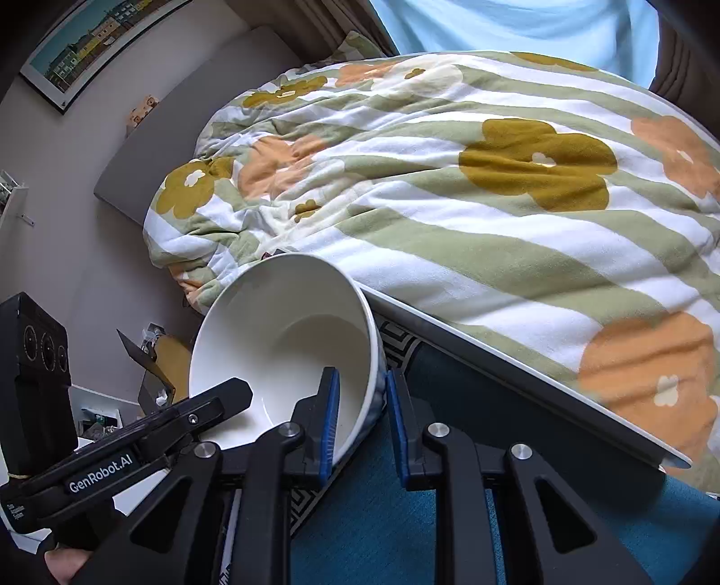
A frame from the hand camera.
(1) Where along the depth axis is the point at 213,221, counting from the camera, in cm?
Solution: 59.2 centimetres
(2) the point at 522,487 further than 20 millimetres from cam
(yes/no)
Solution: yes
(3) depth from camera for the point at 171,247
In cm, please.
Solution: 59.5 centimetres
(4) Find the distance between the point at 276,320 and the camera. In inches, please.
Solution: 6.3 inches
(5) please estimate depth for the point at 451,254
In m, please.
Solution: 0.329 metres
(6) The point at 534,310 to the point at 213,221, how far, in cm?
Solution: 68.2 centimetres
